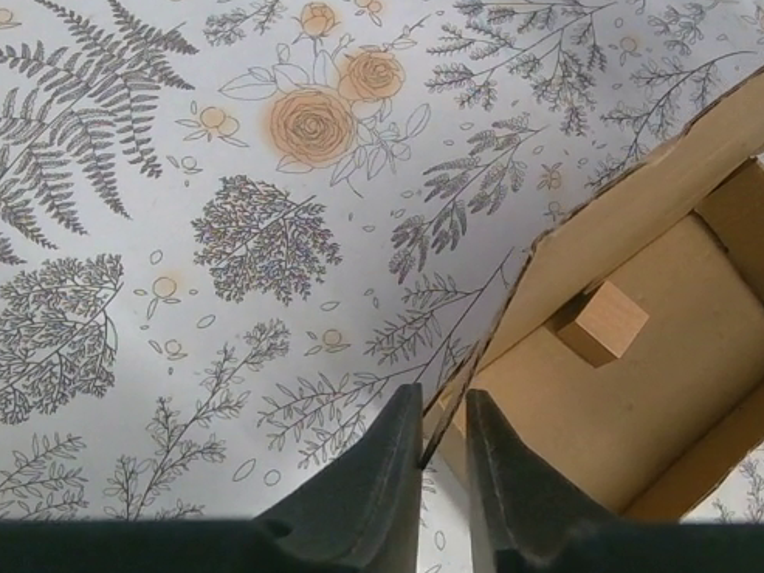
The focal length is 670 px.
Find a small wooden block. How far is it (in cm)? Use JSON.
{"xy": [602, 324], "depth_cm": 27.7}
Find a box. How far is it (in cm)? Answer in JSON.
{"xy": [693, 237], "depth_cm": 32.5}
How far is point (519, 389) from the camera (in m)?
0.294
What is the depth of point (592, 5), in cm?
35.8
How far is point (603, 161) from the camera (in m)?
0.335
